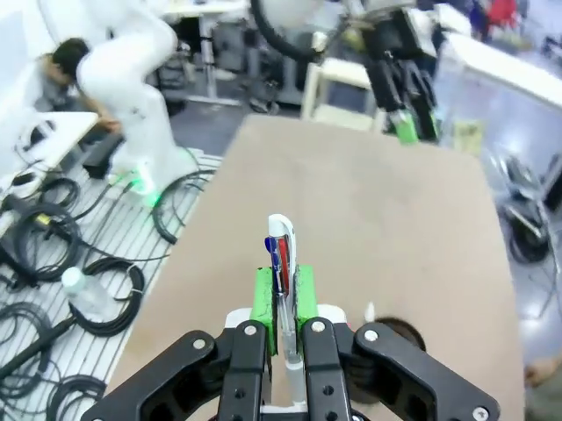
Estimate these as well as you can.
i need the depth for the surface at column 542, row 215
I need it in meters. 1.591
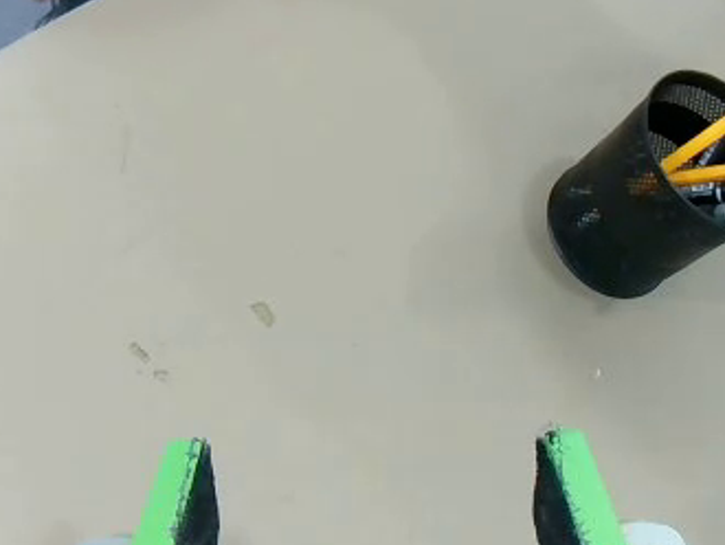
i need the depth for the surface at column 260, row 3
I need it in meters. 0.414
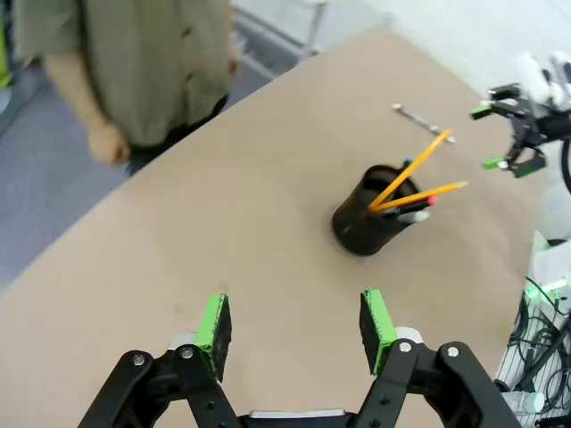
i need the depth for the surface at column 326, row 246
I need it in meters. 0.412
